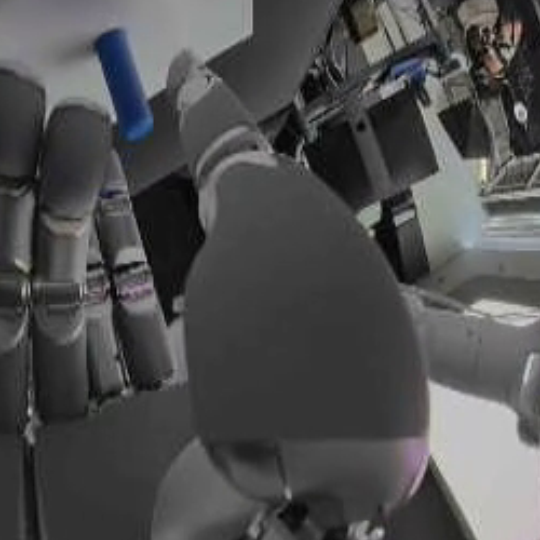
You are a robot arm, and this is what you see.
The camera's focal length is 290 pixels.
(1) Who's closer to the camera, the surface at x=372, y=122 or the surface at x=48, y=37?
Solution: The closer one is the surface at x=48, y=37.
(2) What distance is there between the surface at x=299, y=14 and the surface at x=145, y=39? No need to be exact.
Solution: It's about 15 centimeters.
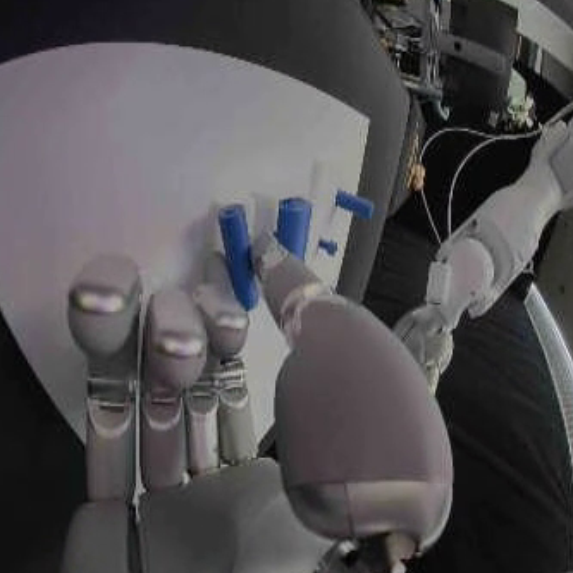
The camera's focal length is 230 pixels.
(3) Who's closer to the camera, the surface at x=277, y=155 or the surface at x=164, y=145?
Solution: The closer one is the surface at x=164, y=145.
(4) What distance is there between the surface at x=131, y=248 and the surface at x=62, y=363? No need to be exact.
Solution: It's about 6 centimeters.
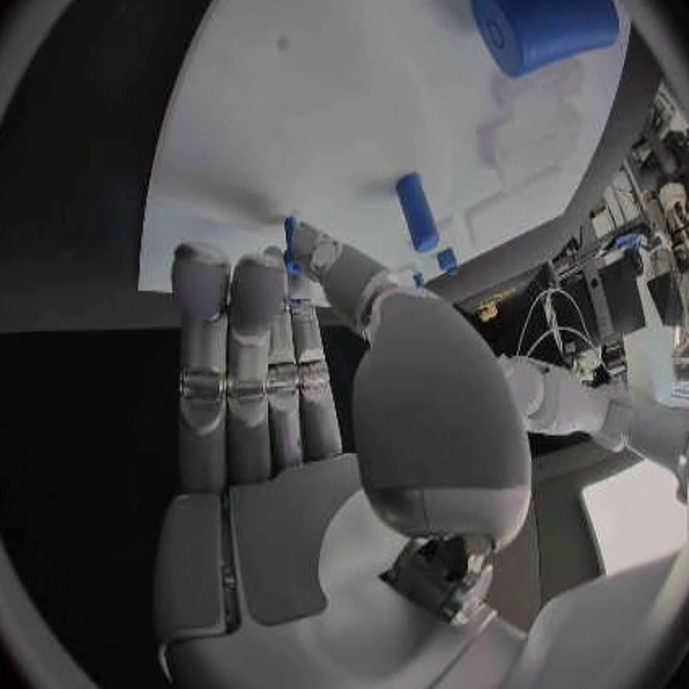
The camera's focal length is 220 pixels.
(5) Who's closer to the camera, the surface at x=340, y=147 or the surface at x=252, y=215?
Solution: The closer one is the surface at x=340, y=147.
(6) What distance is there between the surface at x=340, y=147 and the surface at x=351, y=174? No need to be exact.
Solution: It's about 2 centimeters.
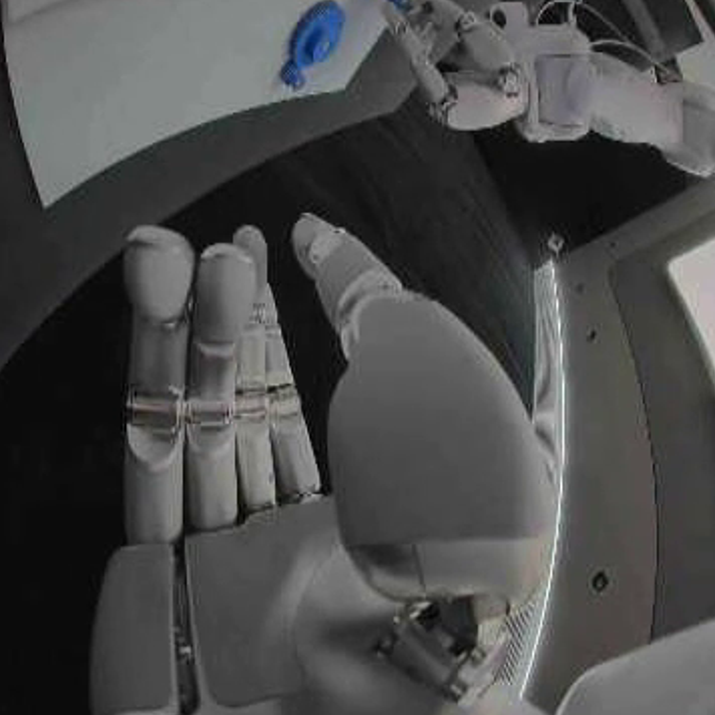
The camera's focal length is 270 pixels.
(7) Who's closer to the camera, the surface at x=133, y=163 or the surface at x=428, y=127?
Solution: The closer one is the surface at x=133, y=163.
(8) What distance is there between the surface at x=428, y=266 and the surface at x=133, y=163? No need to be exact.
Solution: It's about 119 centimeters.
